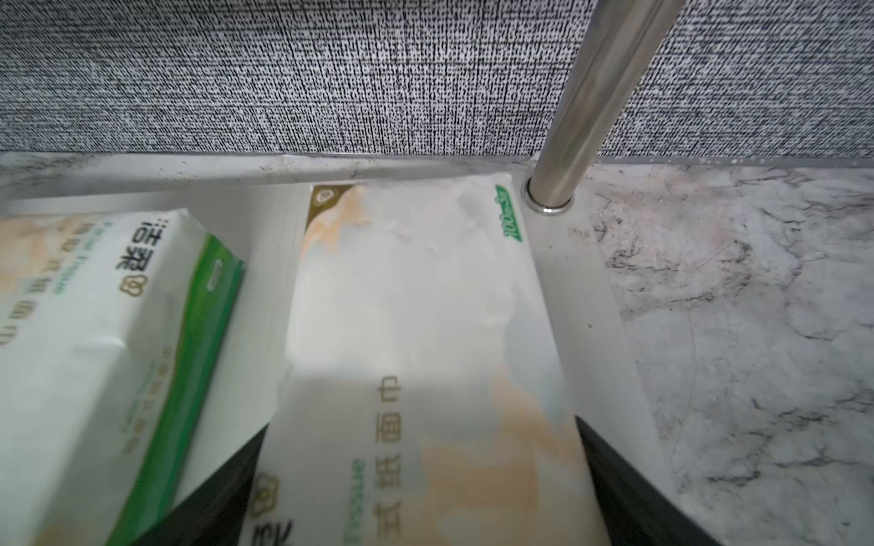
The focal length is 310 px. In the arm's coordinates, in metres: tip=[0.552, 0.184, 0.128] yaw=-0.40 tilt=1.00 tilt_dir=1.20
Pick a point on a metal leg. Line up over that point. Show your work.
Metal leg: at (591, 94)
Spot straight below the gripper: (434, 449)
Gap right in the image ~ 0.065 m
Gap up in the image ~ 0.112 m
Image right, in the arm's axes = (cos(yaw), sin(yaw)) = (cos(-0.40), sin(-0.40)) = (0.921, -0.389)
Image up, in the arm's axes = (-sin(yaw), cos(yaw)) = (0.389, 0.921)
Move = gap right * image right + gap up * image up = 0.065 * (0.921, -0.389) + 0.112 * (0.389, 0.921) = (0.103, 0.078) m
Goal = tip + move = (0.552, 0.184) + (0.103, 0.078) = (0.655, 0.262) m
Distance to move = sqrt(0.103**2 + 0.078**2) = 0.129 m
Already lined up (within 0.02 m)? 0.129 >= 0.02, so no
